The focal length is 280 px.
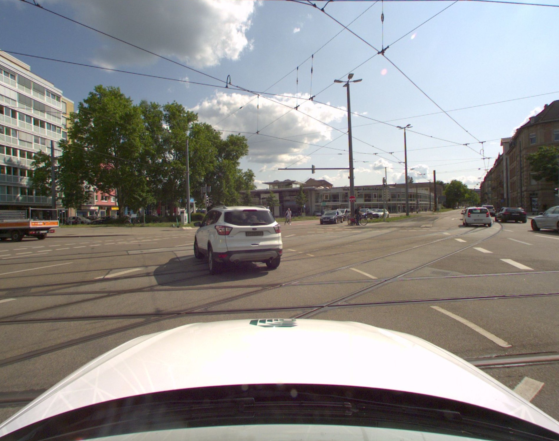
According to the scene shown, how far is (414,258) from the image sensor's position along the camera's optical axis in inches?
338

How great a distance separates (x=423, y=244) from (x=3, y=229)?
2392 cm

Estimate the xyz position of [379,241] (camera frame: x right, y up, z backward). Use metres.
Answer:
(4.49, -0.93, -13.13)

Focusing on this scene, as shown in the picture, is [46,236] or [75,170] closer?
[46,236]

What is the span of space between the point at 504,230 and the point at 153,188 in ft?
135

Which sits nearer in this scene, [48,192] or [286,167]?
[286,167]

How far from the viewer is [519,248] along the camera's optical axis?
9879 mm

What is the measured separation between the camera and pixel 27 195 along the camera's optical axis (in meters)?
40.7

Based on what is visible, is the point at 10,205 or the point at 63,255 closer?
the point at 63,255

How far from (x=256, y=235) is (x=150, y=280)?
2.62 meters

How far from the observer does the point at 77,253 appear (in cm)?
1148

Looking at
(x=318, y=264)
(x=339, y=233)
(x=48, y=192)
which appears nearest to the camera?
(x=318, y=264)

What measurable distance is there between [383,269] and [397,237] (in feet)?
26.7

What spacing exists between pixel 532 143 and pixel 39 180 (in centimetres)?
7713

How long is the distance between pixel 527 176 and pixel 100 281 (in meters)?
68.7

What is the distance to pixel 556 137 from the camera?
49.2m

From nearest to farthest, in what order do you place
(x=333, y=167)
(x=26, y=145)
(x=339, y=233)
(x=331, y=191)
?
(x=339, y=233) → (x=333, y=167) → (x=26, y=145) → (x=331, y=191)

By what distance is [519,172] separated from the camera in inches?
2408

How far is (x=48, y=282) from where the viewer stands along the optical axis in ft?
20.9

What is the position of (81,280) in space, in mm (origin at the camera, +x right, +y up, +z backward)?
(-4705, -1404, -6617)

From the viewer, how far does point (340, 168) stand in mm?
27513

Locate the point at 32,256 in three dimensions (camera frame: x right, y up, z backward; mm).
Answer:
(-9744, -1381, -10892)

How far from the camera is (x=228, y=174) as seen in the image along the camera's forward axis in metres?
50.6
